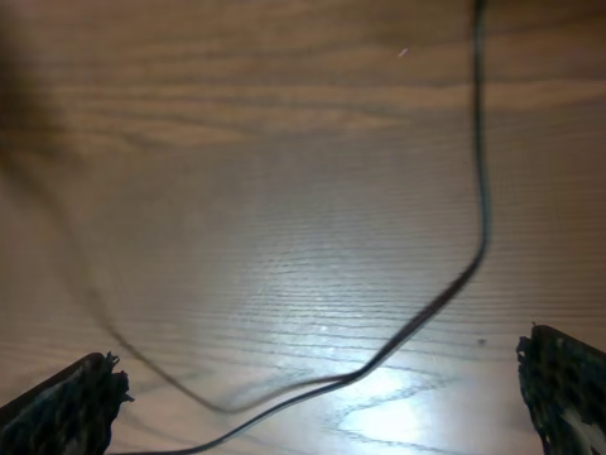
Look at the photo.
(1) The point at 365,173 or the point at 46,272, farther from camera?
Solution: point at 46,272
(2) Taking the point at 378,72 as the reference, how far behind it is the point at 260,277 in depth, in inches?
Solution: 1.7
(3) How far does the point at 95,349 lie from the point of view of this shot, in inches?
Solution: 13.9
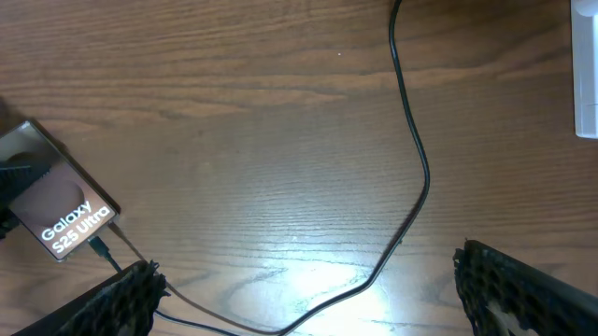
(4) The point at 312,156 or the point at 521,282, farther from camera?
Solution: point at 312,156
(5) How far does the point at 108,58 lie from the point of view of this shot, in inches?
Solution: 13.6
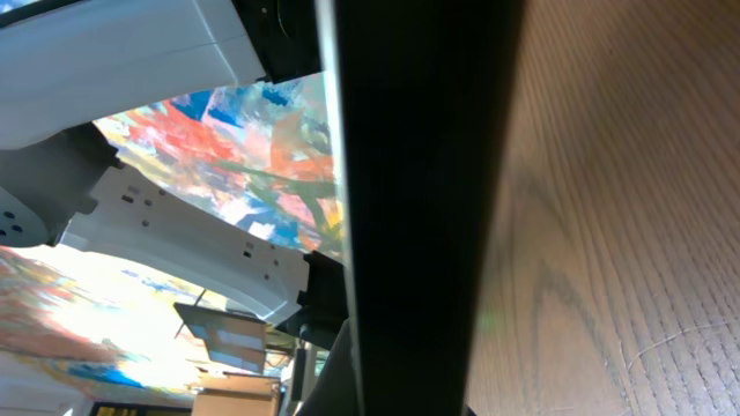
(6) The point at 189,162 or the point at 160,89, farther from camera?
Solution: point at 189,162
(7) How far does the point at 692,207 lie from the point of view of this shot, in inches?
Solution: 6.8
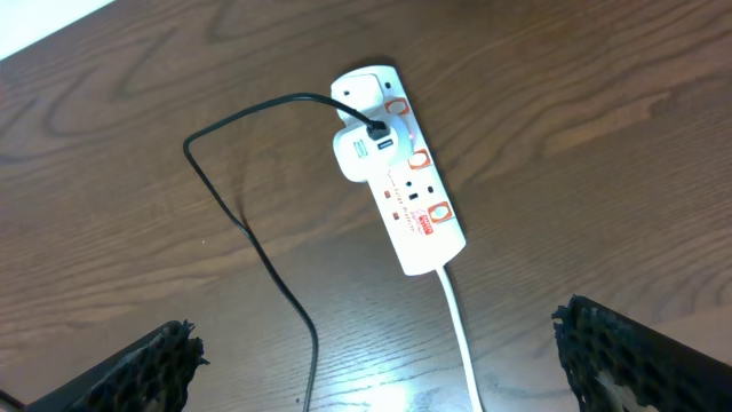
(8) The point at 610,327 or the point at 42,163, farther from camera?
Solution: point at 42,163
(9) How far does the point at 215,269 lie from the point of view of this shot, in inches?
Solution: 16.2
